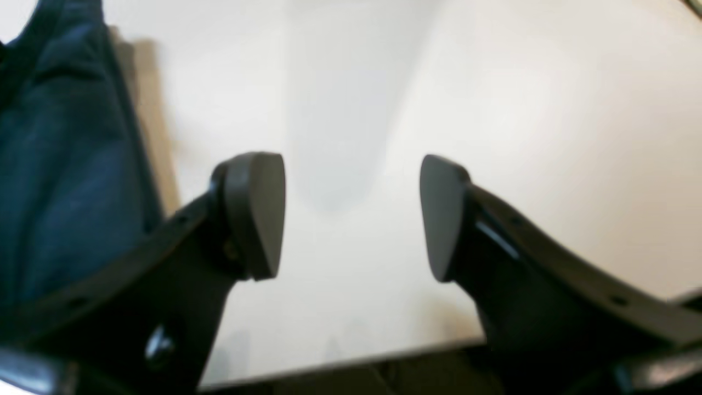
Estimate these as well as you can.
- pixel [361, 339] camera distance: 192mm
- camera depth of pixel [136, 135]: 201mm
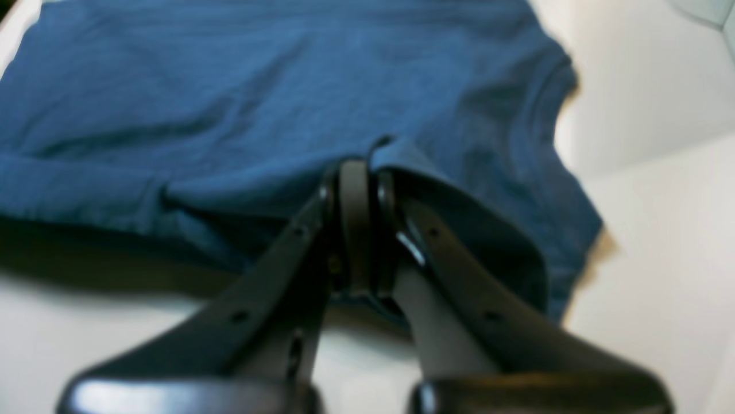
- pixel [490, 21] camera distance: 297mm
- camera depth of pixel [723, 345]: 172mm
